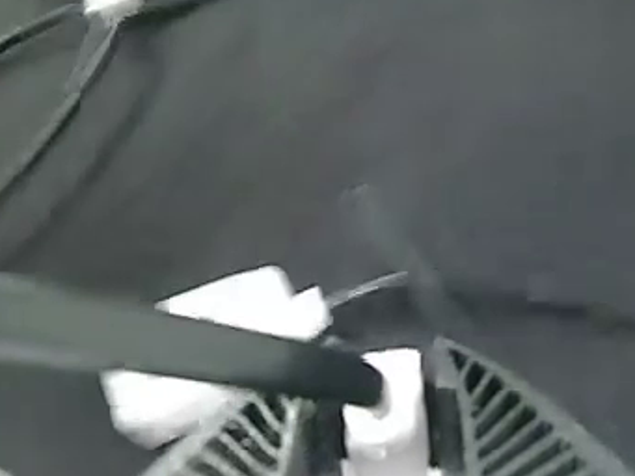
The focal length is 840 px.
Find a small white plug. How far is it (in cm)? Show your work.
Location: (391, 450)
Opposite edges: (343, 442), (428, 430)
Span in pixels = √((428 − 343)² + (442 − 430)²) = 86 px
Real span ≈ 1.2 cm
Distance = focal length × real span ÷ span in pixels = 840 × 1.2 ÷ 86 = 11.7 cm
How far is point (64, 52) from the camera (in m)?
0.285
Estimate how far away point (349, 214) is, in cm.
25.5
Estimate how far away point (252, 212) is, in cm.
25.7
